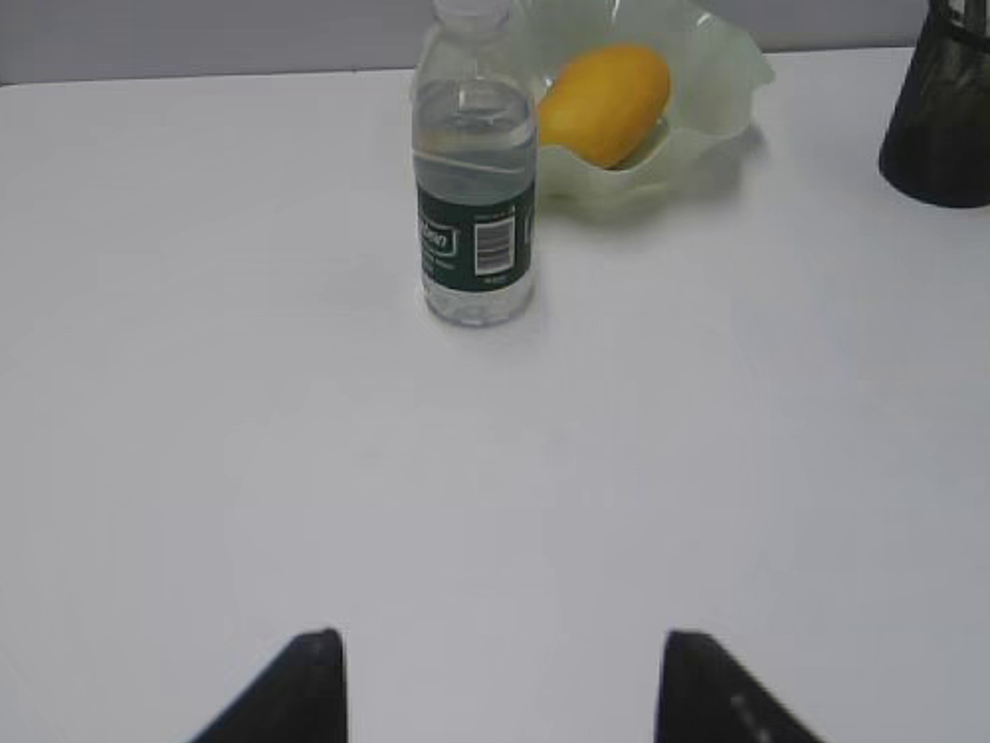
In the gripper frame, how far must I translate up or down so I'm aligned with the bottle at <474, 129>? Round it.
up 5 cm
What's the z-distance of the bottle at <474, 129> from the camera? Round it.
43 cm
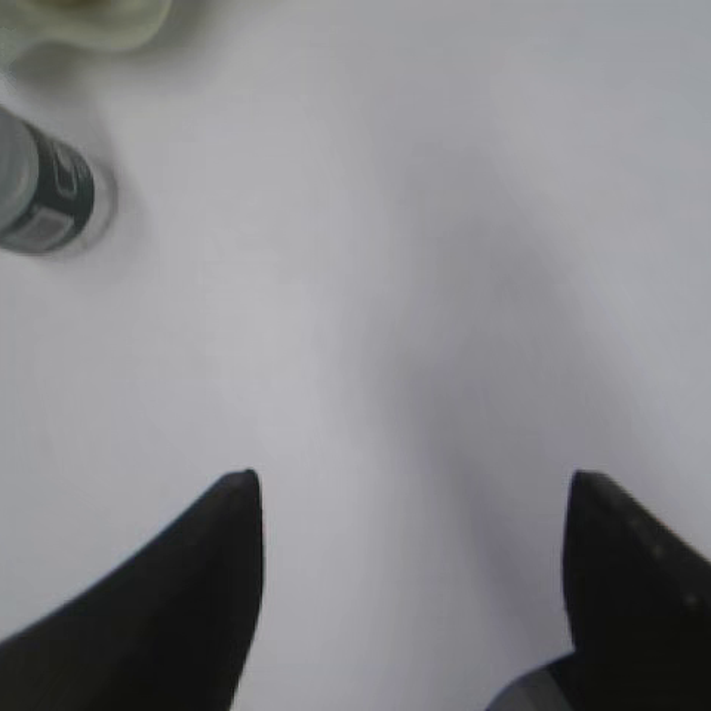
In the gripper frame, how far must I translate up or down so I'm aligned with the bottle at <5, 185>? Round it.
up 3 cm
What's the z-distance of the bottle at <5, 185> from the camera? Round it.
28 cm
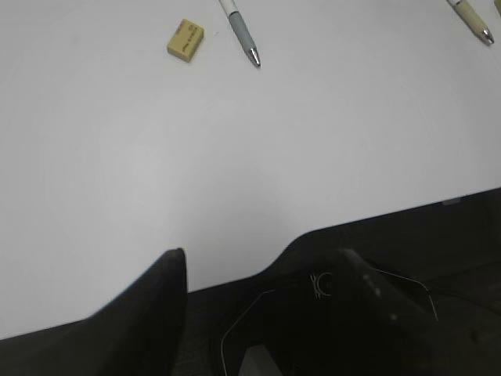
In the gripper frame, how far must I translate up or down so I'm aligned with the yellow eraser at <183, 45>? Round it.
up 6 cm
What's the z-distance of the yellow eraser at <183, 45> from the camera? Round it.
34 cm
